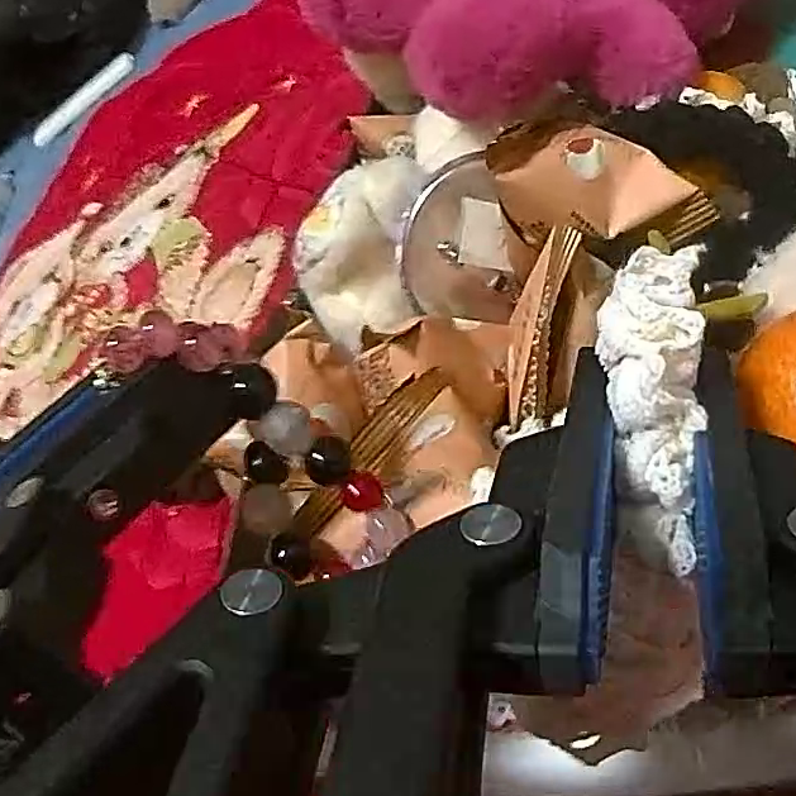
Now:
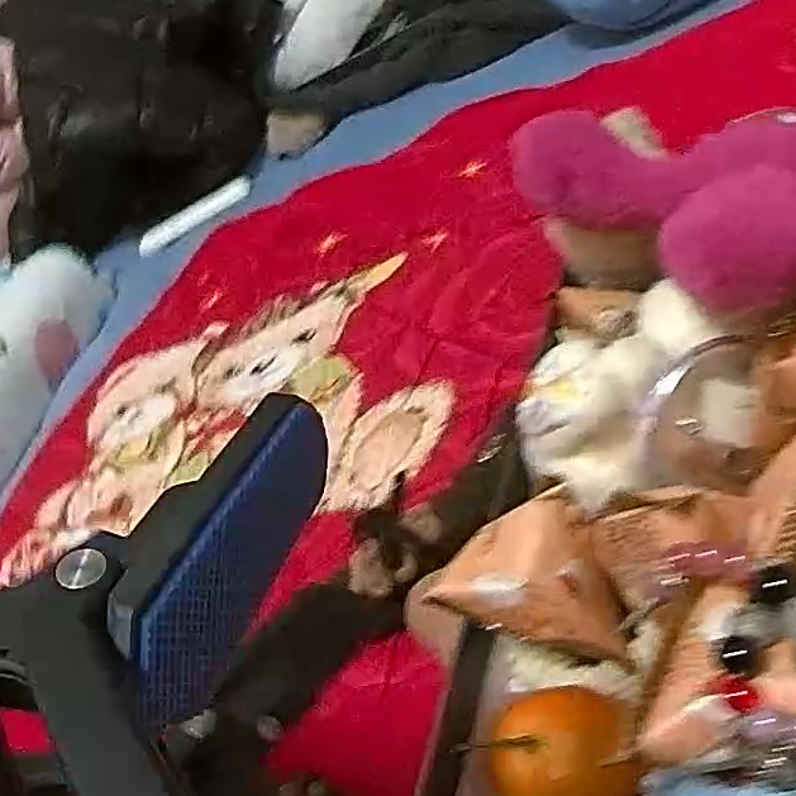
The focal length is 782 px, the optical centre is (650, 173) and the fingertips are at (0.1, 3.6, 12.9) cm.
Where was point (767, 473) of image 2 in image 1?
[521, 299]
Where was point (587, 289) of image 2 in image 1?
[385, 115]
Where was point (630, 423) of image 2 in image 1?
[390, 251]
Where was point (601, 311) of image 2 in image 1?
[393, 137]
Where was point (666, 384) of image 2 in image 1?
[416, 204]
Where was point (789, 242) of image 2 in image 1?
[532, 39]
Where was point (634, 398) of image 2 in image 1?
[386, 222]
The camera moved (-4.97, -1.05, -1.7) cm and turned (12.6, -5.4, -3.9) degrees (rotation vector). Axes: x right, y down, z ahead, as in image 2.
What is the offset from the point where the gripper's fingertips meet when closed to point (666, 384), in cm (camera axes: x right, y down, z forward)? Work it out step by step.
Same point in image 1: (416, 204)
Lens distortion: small
Corrected for the turn = (416, 204) rotated by (-12.6, 5.4, 3.9) degrees = (481, 364)
Parallax in x = 481 - 666 = -185 px
Pixels from centre = 481 - 650 = -169 px
Depth = (focal length × move right - pixels from centre × move ahead) / parallax = (782 × (-4.97) - (-169) × (-1.7)) / (-185) = (-3886.54 - 287.3) / (-185) = -4173.84 / (-185) = 22.6 cm
Right of the camera ≈ 0.5 cm
Down from the camera ≈ 6.3 cm
Offset = (right, down, depth) - fingertips = (0.5, 6.3, 22.6) - (0.1, 3.6, 12.9) = (0.4, 2.7, 9.7) cm
Would the fingertips close on that exact spot? no
